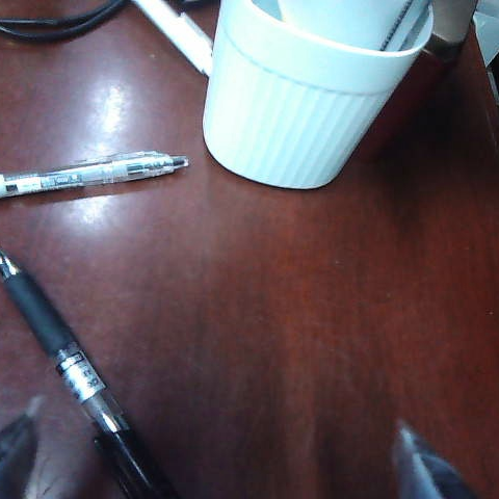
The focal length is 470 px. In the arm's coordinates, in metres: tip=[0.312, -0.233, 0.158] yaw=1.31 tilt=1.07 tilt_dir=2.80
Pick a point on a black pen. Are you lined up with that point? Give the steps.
Black pen: pixel (142, 480)
Where the gripper would land if lowered vertically: (191, 493)
Offset right in the picture ~ -0.019 m
Offset up in the picture ~ 0.003 m
Picture right, in the arm's axes = (cos(yaw), sin(yaw)) = (cos(1.31), sin(1.31)) = (0.258, 0.966)
Picture up, in the arm's axes = (-sin(yaw), cos(yaw)) = (-0.966, 0.258)
Move = offset right * picture right + offset up * picture up = -0.019 * (0.258, 0.966) + 0.003 * (-0.966, 0.258) = (-0.008, -0.018) m
Goal = tip + move = (0.312, -0.233) + (-0.008, -0.018) = (0.304, -0.251) m
Length of the move = sqrt((-0.008)**2 + (-0.018)**2) = 0.01970 m
Lined up (within 0.02 m)? 0.01970 < 0.02, so yes
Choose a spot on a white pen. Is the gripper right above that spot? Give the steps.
White pen: pixel (140, 165)
Where the gripper would land if lowered vertically: (191, 493)
Offset right in the picture ~ -0.042 m
Offset up in the picture ~ 0.146 m
Picture right, in the arm's axes = (cos(yaw), sin(yaw)) = (cos(1.31), sin(1.31)) = (0.258, 0.966)
Picture up, in the arm's axes = (-sin(yaw), cos(yaw)) = (-0.966, 0.258)
Move = offset right * picture right + offset up * picture up = -0.042 * (0.258, 0.966) + 0.146 * (-0.966, 0.258) = (-0.152, -0.003) m
Goal = tip + move = (0.312, -0.233) + (-0.152, -0.003) = (0.160, -0.236) m
Length of the move = sqrt((-0.152)**2 + (-0.003)**2) = 0.152 m
Lined up (within 0.02 m)? 0.152 >= 0.02, so no
